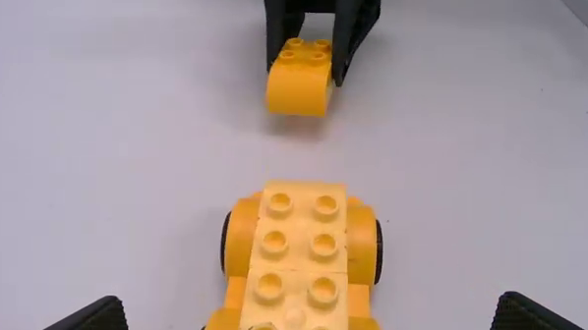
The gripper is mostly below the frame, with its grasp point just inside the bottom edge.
- How far to go forward till I'm level with the yellow wheeled chassis located at <296, 302> in centimeters? Digits only.
= 1.6
- what's the side-to-side gap from the fingers to the yellow wheeled chassis located at <296, 302>
[centimeters] Digits only. Positive means right.
= -0.4
